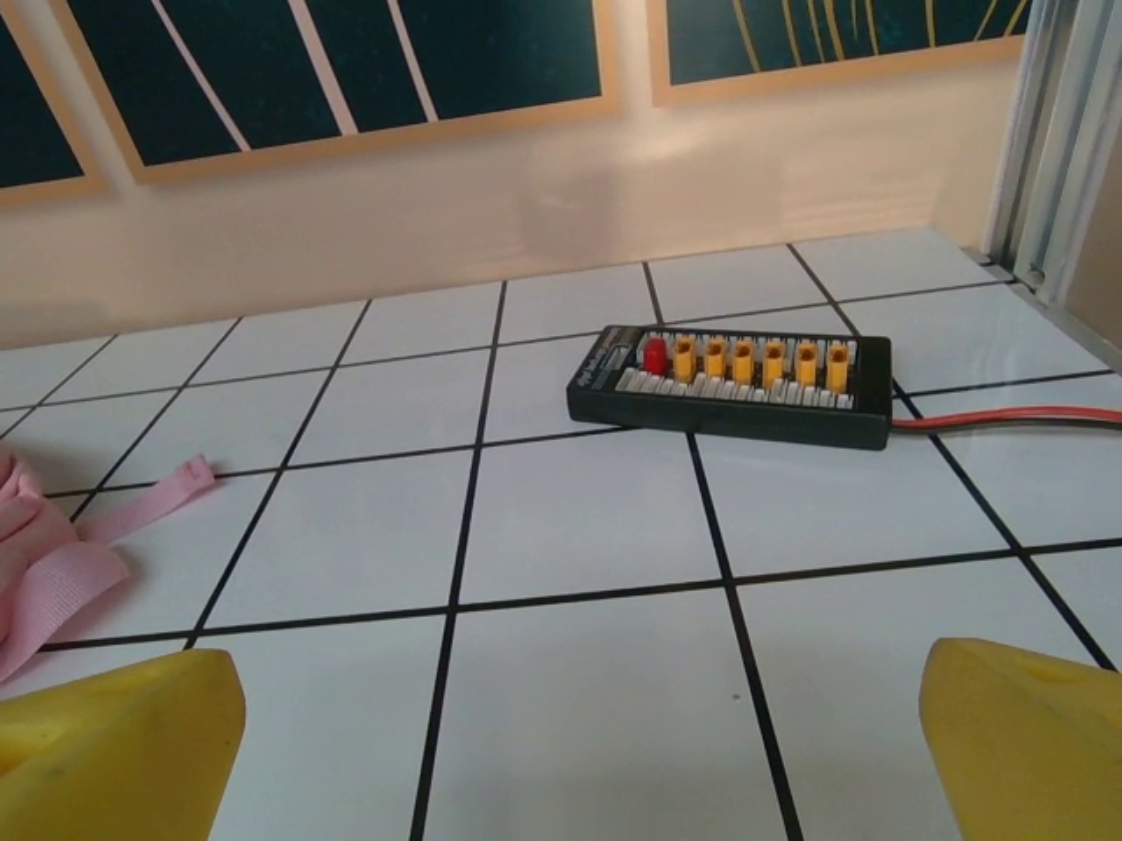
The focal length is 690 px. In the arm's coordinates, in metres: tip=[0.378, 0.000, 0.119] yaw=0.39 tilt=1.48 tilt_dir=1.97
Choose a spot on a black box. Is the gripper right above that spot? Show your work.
Black box: pixel (728, 375)
Going straight down, the gripper lands: below the picture
Gap right in the picture: about 0.066 m
Gap up in the picture: about 0.229 m
Picture right, in the arm's axes = (cos(yaw), sin(yaw)) = (cos(0.39), sin(0.39)) = (0.925, 0.380)
Picture up, in the arm's axes = (-sin(yaw), cos(yaw)) = (-0.380, 0.925)
Move = gap right * picture right + gap up * picture up = 0.066 * (0.925, 0.380) + 0.229 * (-0.380, 0.925) = (-0.026, 0.237) m
New position = tip + move = (0.378, 0.000) + (-0.026, 0.237) = (0.352, 0.237) m
Distance to move = sqrt((-0.026)^2 + 0.237^2) = 0.238 m
Lined up (within 0.02 m)? 0.238 >= 0.02, so no
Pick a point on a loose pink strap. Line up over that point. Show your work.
Loose pink strap: pixel (88, 552)
Going straight down, the gripper lands: below the picture
Gap right in the picture: about -0.205 m
Gap up in the picture: about 0.147 m
Picture right, in the arm's axes = (cos(yaw), sin(yaw)) = (cos(0.39), sin(0.39)) = (0.925, 0.380)
Picture up, in the arm's axes = (-sin(yaw), cos(yaw)) = (-0.380, 0.925)
Move = gap right * picture right + gap up * picture up = -0.205 * (0.925, 0.380) + 0.147 * (-0.380, 0.925) = (-0.245, 0.058) m
New position = tip + move = (0.378, 0.000) + (-0.245, 0.058) = (0.133, 0.058) m
Distance to move = sqrt((-0.245)^2 + 0.058^2) = 0.252 m
Lined up before the move (within 0.02 m)? 0.252 >= 0.02, so no
